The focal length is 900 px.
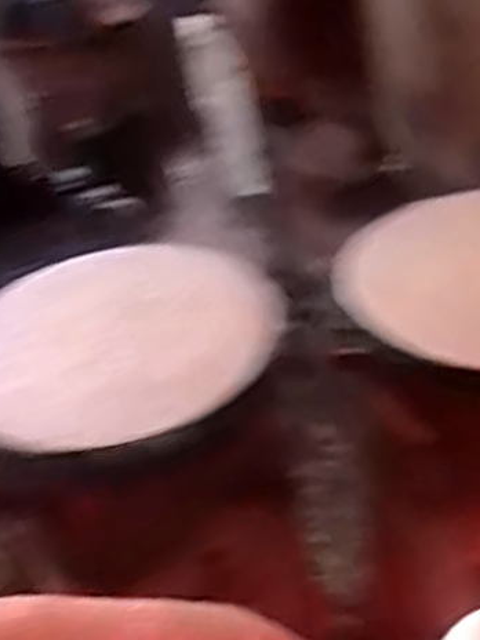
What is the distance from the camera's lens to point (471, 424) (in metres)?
1.003

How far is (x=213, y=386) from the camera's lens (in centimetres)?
96.8

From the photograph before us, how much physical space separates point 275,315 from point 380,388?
0.162 m

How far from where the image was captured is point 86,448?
93.1cm

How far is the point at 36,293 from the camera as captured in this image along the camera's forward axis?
1113 mm

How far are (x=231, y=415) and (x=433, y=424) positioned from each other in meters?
0.242

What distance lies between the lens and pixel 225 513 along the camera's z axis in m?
1.003

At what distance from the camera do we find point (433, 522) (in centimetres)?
112.7

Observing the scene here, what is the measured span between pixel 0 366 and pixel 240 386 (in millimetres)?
281

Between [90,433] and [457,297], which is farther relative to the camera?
[457,297]

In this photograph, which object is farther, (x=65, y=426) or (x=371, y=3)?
(x=371, y=3)

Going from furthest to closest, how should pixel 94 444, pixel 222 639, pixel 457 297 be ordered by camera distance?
pixel 457 297 > pixel 94 444 > pixel 222 639

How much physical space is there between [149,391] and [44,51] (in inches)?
50.22

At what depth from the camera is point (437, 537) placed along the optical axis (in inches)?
44.88

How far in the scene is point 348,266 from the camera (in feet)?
3.604

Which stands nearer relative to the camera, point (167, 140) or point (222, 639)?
point (222, 639)

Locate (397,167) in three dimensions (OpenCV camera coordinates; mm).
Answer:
(398, -381, 2271)

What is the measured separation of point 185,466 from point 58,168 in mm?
1462

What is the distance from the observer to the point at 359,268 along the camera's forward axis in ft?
3.598

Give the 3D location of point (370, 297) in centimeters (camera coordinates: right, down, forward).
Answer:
(15.3, -2.6, 105.5)

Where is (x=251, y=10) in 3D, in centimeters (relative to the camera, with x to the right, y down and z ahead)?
(3.6, -89.9, 267.0)

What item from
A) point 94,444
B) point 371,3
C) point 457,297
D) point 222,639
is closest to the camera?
point 222,639

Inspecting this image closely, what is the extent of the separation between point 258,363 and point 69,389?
207 mm
